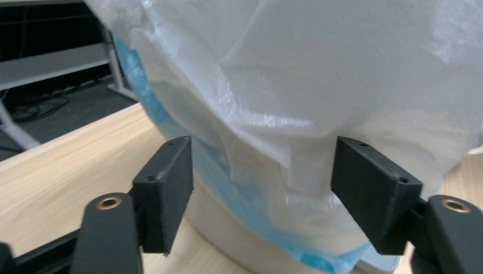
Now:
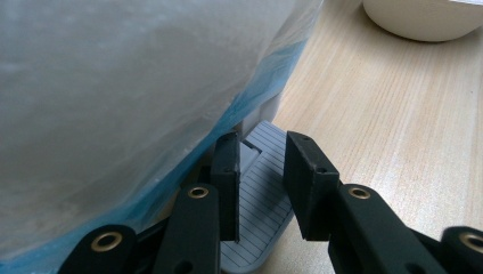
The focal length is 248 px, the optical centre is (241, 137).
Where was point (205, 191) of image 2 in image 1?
on the gripper
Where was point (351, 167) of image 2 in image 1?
hidden
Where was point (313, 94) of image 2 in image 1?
hidden
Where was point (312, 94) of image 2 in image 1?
hidden
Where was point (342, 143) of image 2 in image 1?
hidden
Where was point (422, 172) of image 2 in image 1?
hidden
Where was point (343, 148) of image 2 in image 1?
hidden
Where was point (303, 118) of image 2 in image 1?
hidden
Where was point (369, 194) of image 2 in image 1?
on the gripper
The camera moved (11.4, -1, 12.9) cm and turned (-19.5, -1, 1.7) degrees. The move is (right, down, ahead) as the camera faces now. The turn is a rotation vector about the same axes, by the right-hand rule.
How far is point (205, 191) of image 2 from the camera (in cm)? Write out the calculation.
Same point in image 1: it moves with the camera, so can't triangulate
Depth ≈ 6.5 cm
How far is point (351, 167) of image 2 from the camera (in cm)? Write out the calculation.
Same point in image 1: hidden, so can't triangulate
Depth ≈ 12.8 cm
